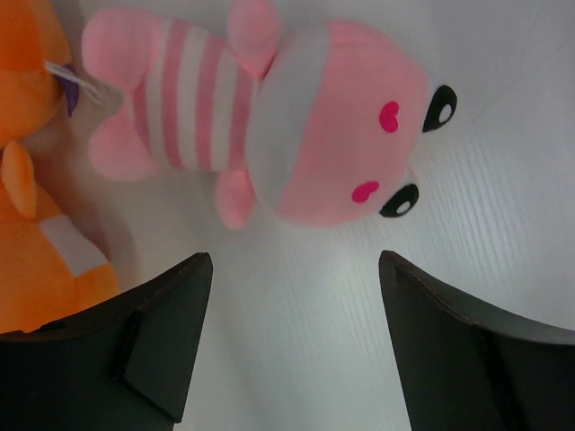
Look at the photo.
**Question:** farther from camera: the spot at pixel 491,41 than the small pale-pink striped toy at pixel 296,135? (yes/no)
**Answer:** yes

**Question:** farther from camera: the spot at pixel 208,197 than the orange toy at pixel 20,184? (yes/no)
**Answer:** yes

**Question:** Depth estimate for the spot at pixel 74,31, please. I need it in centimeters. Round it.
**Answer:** 24

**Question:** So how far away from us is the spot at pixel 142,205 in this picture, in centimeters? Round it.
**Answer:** 26

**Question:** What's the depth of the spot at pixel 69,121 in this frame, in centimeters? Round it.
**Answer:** 25

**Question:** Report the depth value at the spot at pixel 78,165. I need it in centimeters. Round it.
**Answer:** 26

